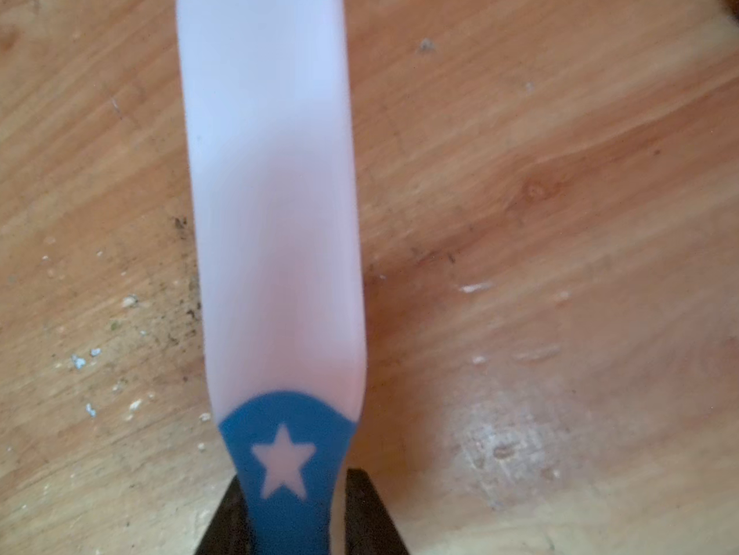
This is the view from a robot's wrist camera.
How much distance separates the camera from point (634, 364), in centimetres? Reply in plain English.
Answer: Looking through the camera, point (634, 364) is about 11.1 cm away.
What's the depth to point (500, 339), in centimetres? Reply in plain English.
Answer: Point (500, 339) lies at roughly 11.0 cm from the camera.
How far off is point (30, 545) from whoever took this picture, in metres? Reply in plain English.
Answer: Point (30, 545) has a depth from the camera of 0.111 m.
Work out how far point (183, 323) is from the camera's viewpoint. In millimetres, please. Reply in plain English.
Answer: The distance from the camera to point (183, 323) is 108 mm.
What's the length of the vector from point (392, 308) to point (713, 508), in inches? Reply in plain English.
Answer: The 3D distance between point (392, 308) and point (713, 508) comes to 3.6 in.
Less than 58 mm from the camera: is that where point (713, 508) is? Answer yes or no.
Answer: no
